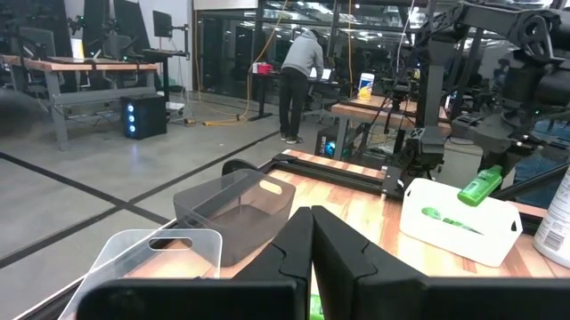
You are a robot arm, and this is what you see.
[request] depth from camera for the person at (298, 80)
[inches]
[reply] Close to 131.3 in.
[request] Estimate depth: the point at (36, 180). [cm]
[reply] Somewhere near 224.0 cm.
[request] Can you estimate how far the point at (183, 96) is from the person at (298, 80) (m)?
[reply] 2.293 m
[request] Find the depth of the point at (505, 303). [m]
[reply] 0.036 m, roughly.
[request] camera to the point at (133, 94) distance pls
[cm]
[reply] Close to 331.3 cm.
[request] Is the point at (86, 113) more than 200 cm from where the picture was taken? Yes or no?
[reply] yes
